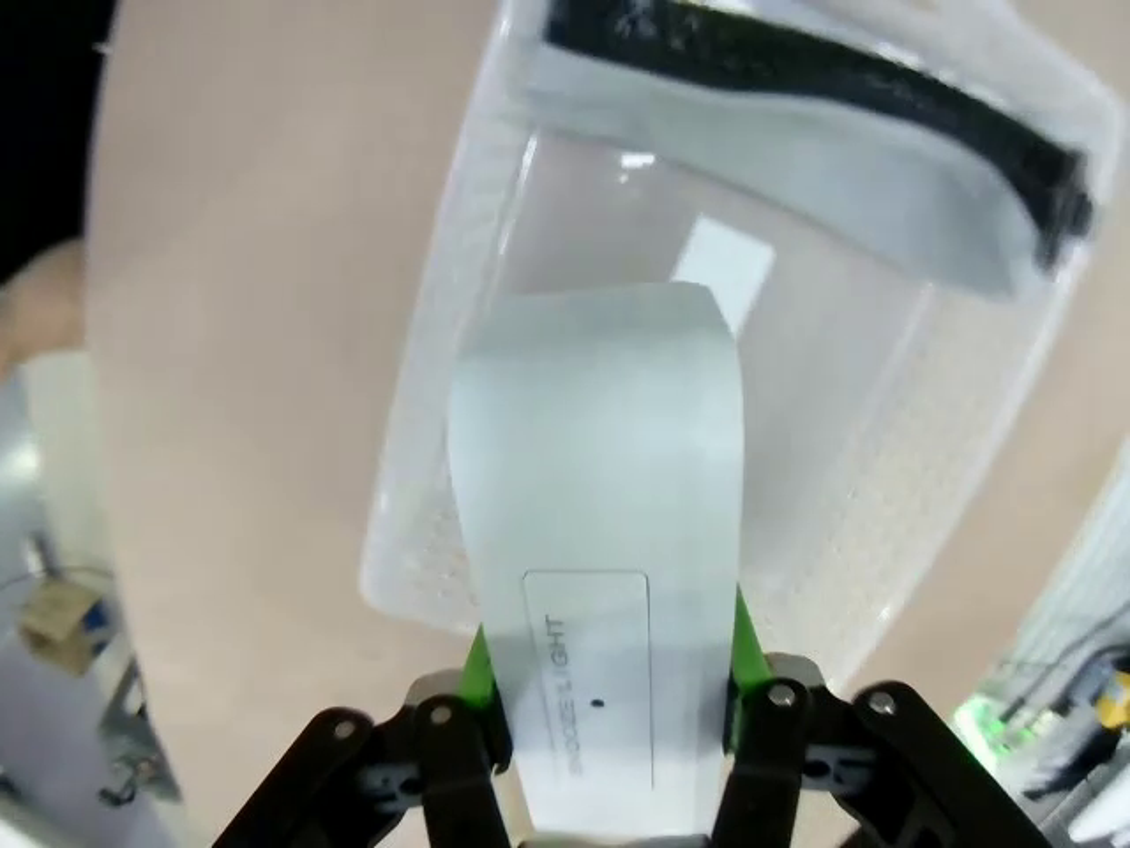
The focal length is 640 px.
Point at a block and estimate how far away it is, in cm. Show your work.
Pixel: (597, 476)
Endpoints: (468, 560), (738, 560)
Apparent span = 738 - 468 = 270 px
Real span ~ 4.6 cm
Depth = focal length * real span / apparent span = 640 * 4.6 / 270 = 10.9 cm
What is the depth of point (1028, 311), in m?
0.189
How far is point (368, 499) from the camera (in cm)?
31.3
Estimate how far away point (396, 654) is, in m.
0.357
